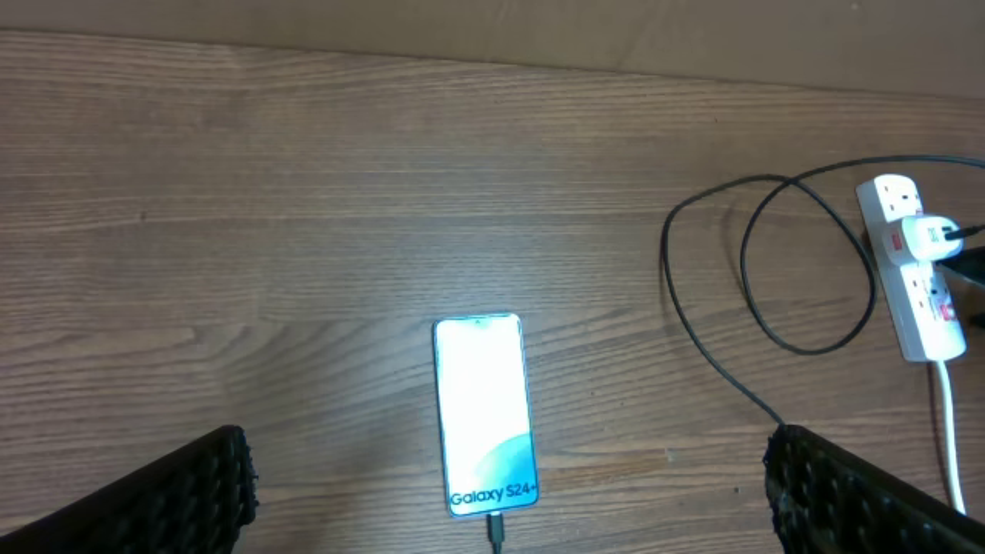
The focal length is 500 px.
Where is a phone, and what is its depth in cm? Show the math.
Position in the image: (480, 363)
Endpoints: (473, 315), (494, 510)
Apparent size = sqrt((494 - 473)**2 + (510 - 315)**2) = 196 px
Real size ~ 15.7 cm
Distance from the camera = focal length * real size / apparent size = 500 * 15.7 / 196 = 40.1 cm
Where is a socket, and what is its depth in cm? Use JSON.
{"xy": [914, 287], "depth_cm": 52.9}
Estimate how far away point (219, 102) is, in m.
0.430
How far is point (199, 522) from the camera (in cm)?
7.9
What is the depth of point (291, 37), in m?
0.445
